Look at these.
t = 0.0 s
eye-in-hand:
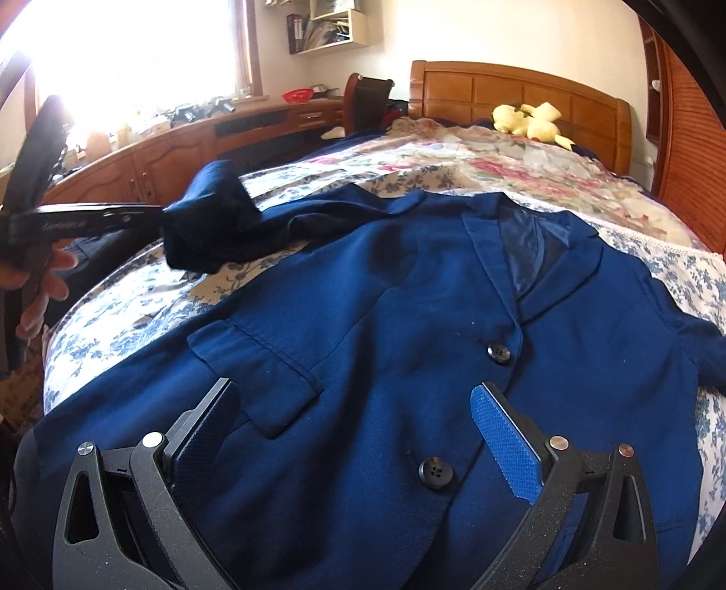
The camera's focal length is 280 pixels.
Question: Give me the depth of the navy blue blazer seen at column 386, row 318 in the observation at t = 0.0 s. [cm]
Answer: Along the camera's viewing axis, the navy blue blazer seen at column 386, row 318 in the observation at t = 0.0 s is 21.4cm out.

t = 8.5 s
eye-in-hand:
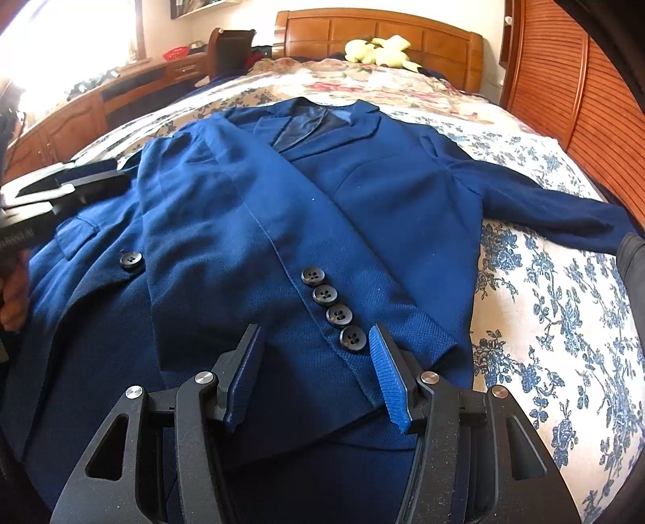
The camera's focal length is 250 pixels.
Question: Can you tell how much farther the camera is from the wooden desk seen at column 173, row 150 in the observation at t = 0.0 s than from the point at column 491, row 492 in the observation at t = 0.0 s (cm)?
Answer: The front-to-back separation from the point at column 491, row 492 in the observation at t = 0.0 s back to the wooden desk seen at column 173, row 150 in the observation at t = 0.0 s is 72.3cm.

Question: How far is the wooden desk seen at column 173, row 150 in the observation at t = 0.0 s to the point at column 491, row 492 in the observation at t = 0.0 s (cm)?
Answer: The actual distance between the wooden desk seen at column 173, row 150 in the observation at t = 0.0 s and the point at column 491, row 492 in the observation at t = 0.0 s is close to 129.5cm.

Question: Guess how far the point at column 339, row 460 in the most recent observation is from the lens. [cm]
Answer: Measured from the camera, the point at column 339, row 460 in the most recent observation is 7.7cm away.

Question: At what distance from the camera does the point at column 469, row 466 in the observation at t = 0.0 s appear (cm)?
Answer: The point at column 469, row 466 in the observation at t = 0.0 s sits 12.2cm from the camera.

